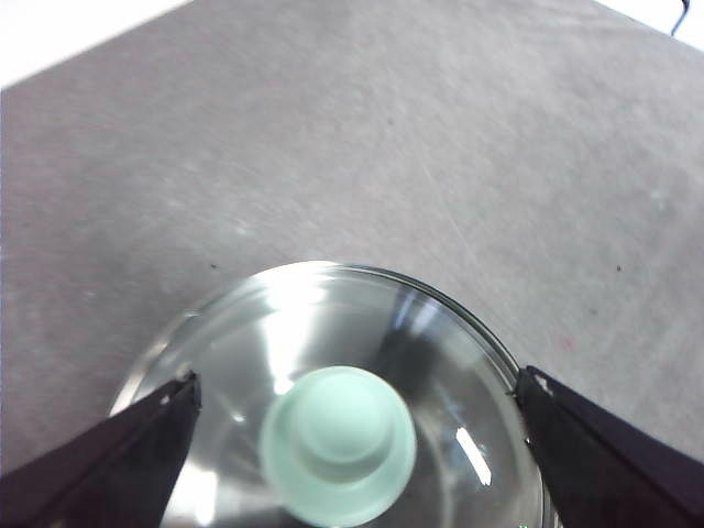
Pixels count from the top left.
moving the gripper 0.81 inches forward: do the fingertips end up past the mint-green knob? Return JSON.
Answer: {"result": true}
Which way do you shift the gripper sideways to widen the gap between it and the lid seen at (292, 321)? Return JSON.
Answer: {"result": "right"}
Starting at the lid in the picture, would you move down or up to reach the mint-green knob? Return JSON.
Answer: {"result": "down"}
